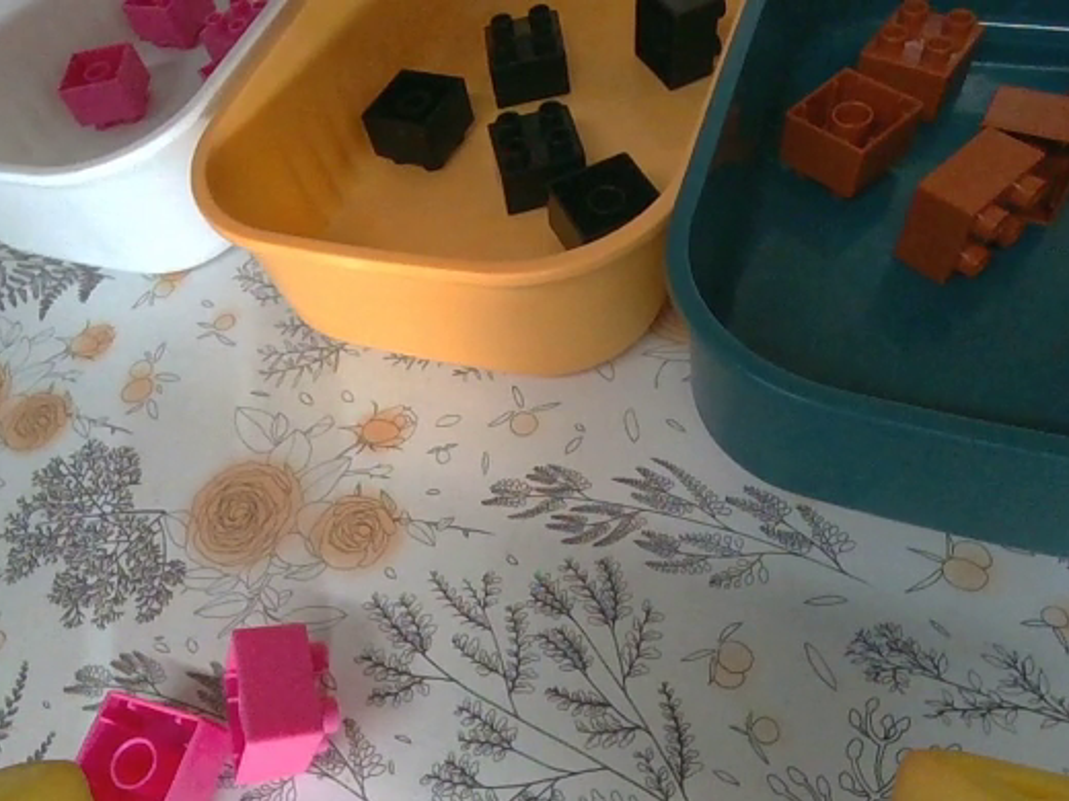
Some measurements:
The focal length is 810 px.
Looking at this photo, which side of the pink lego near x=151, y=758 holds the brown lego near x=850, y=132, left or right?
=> right
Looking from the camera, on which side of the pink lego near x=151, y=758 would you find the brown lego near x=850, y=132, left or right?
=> right
